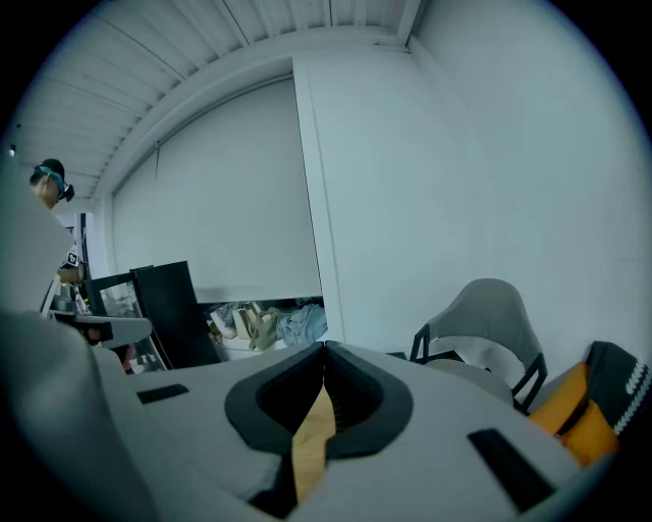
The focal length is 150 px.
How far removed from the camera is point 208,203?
106.9 centimetres

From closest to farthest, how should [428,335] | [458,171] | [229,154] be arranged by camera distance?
[428,335], [458,171], [229,154]

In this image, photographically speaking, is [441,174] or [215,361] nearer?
[441,174]

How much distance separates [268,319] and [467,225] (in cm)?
151.2

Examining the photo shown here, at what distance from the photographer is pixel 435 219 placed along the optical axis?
829 millimetres

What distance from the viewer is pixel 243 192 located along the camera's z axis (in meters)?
1.046

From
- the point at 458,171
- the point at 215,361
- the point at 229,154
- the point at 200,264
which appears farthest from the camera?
the point at 200,264

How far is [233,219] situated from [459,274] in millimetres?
1700

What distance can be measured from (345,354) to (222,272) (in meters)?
1.384

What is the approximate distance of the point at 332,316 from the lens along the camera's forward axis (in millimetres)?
948

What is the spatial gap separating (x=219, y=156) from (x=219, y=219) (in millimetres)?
561

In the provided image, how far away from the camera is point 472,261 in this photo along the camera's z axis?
84.4 cm

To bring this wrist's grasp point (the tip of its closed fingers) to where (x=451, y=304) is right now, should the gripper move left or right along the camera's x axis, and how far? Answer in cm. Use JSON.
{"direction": "right", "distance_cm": 62.4}

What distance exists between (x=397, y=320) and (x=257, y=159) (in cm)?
154.6

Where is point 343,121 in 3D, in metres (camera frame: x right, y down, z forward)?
(0.105, -0.901, 0.783)

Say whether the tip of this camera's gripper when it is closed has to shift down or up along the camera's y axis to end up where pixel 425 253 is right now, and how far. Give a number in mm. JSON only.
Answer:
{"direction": "up", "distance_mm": 113}

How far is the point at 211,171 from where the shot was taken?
1026 mm

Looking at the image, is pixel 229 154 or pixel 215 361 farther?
pixel 229 154

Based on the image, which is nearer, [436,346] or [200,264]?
[436,346]

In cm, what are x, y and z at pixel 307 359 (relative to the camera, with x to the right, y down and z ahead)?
(-1.3, 6.0, 8.7)

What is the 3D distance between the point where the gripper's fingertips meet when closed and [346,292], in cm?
83.8

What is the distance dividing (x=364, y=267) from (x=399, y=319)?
431 mm

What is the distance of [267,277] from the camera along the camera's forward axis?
1.136 m

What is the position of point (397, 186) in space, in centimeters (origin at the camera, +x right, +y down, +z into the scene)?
(41.8, -45.7, 81.9)

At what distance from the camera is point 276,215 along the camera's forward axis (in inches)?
41.86

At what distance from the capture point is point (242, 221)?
108.1 centimetres

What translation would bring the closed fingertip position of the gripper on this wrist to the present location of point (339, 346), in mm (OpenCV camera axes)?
(15, 4, -8)
